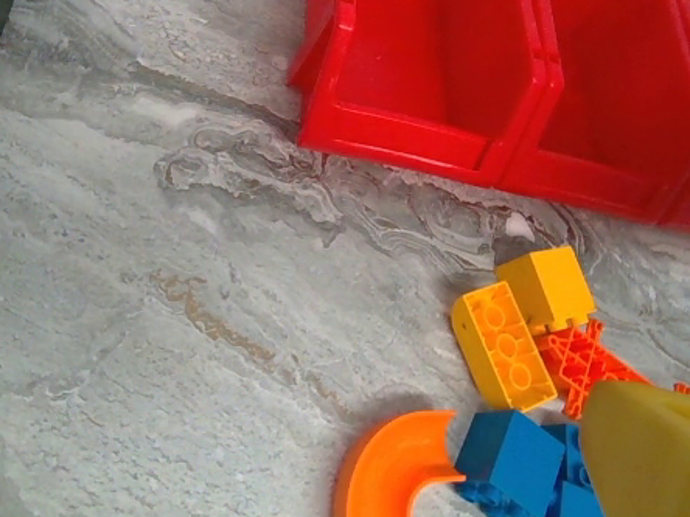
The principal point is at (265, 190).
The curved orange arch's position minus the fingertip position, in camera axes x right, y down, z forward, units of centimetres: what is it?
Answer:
(6.2, 9.0, 19.0)
